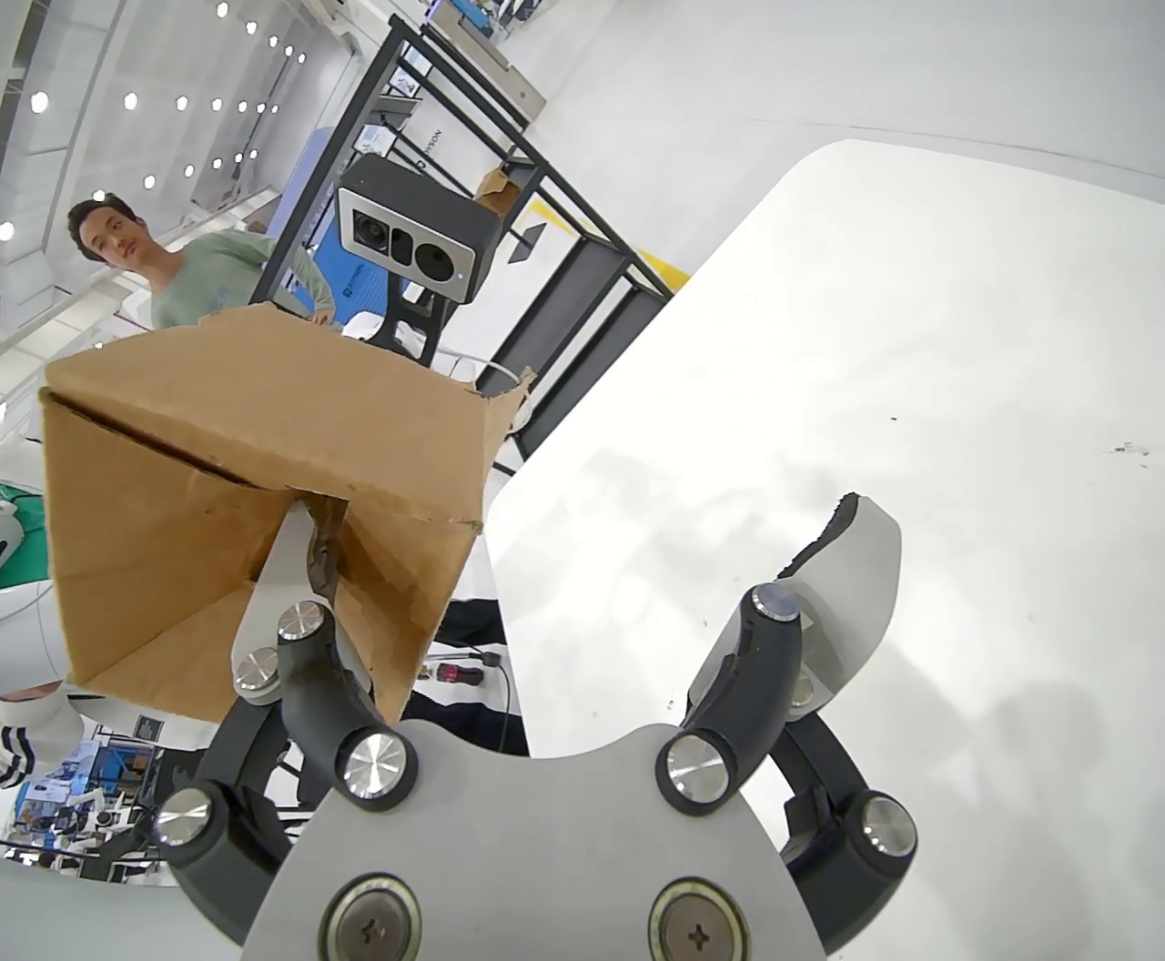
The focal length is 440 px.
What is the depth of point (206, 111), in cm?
419.3
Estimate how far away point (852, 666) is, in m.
0.080
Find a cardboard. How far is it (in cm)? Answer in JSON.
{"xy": [184, 441], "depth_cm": 9.1}
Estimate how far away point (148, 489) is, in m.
0.106
